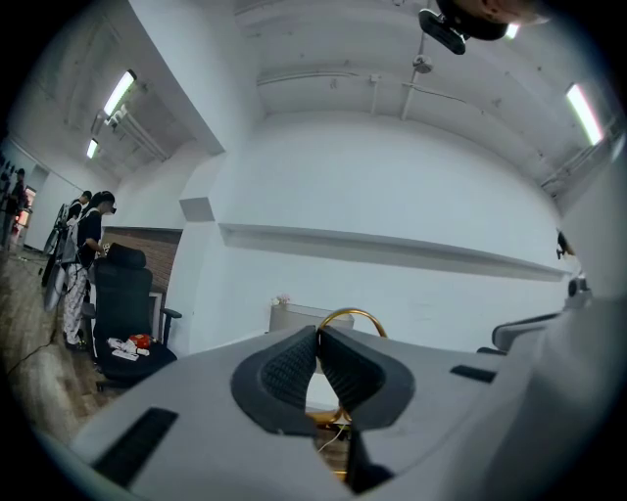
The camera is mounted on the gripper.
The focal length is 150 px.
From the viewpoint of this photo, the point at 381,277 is 972 millimetres away.
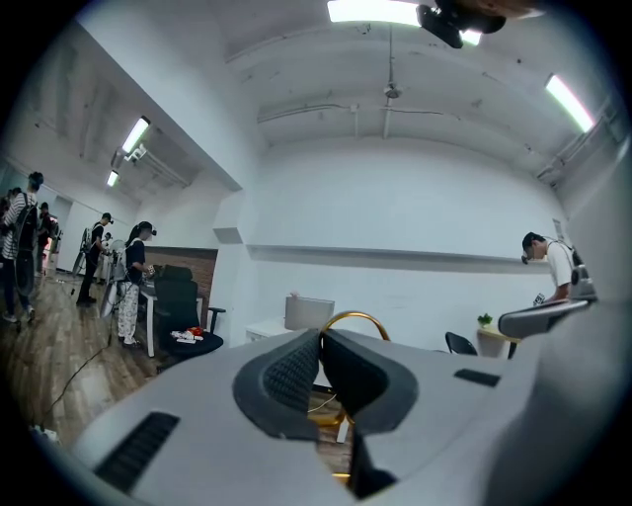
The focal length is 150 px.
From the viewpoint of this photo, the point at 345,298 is 1395 millimetres away.
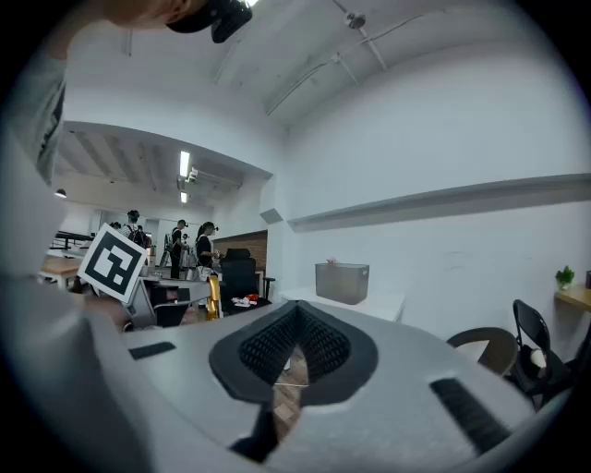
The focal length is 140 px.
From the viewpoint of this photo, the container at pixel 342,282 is 859 millimetres away.
